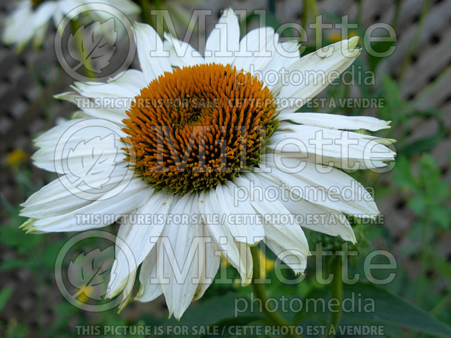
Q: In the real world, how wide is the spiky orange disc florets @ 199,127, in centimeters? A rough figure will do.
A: 4 centimeters
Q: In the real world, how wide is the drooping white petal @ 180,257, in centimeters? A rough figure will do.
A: 1 centimeter
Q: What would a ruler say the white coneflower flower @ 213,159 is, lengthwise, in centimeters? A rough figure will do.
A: 9 centimeters
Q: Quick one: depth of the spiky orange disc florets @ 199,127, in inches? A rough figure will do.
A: 6 inches
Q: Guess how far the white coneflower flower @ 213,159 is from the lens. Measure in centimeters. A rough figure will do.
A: 14 centimeters
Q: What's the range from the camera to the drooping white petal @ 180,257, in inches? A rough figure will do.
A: 5 inches
